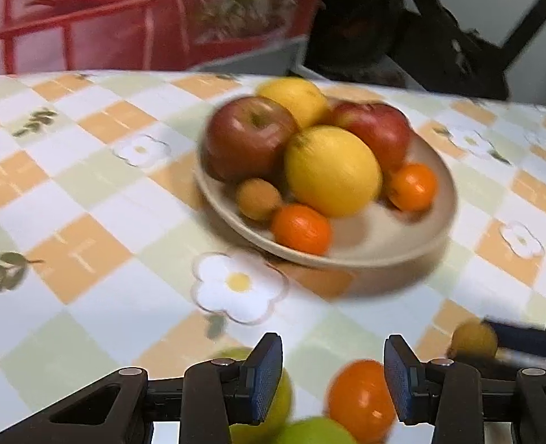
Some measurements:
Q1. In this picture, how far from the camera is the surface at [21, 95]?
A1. about 14.7 inches

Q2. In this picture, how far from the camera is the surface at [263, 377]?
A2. about 4.5 inches

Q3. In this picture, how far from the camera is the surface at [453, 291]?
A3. about 10.4 inches

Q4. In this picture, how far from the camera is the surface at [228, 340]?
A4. about 8.8 inches

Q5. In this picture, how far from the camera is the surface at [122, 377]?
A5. about 3.7 inches

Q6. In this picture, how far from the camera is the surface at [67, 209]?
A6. about 10.8 inches

